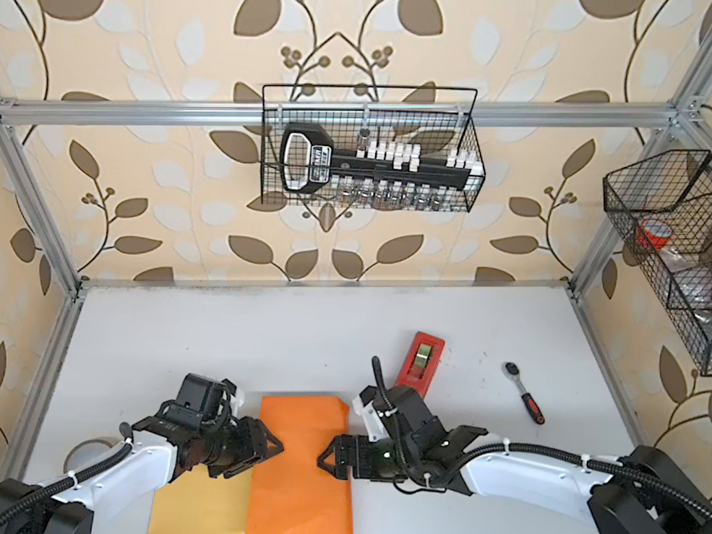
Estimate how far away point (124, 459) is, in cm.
56.8
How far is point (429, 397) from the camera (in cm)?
103.4
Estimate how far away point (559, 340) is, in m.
1.12
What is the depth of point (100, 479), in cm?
52.3
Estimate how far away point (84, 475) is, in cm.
52.7
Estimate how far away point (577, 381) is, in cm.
105.2
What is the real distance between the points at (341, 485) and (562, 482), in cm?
38.9
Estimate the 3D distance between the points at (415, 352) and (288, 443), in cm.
30.9
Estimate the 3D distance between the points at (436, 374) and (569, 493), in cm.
57.1
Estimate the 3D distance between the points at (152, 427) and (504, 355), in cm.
75.6
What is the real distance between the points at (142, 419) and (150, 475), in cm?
9.8
